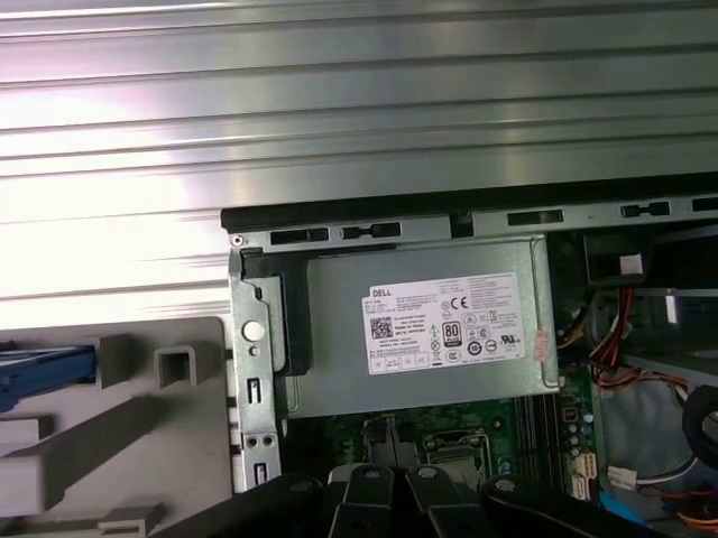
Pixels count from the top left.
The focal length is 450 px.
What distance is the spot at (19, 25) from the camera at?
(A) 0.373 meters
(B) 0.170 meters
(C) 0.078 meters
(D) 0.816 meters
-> A
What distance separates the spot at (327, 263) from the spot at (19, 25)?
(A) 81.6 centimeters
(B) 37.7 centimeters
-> B
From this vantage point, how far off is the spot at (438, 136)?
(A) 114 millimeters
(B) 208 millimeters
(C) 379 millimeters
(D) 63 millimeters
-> C
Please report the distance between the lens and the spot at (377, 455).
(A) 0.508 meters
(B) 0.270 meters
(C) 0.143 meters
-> C
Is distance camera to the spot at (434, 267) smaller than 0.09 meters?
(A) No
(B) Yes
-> A
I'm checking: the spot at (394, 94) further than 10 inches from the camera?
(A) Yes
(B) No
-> A
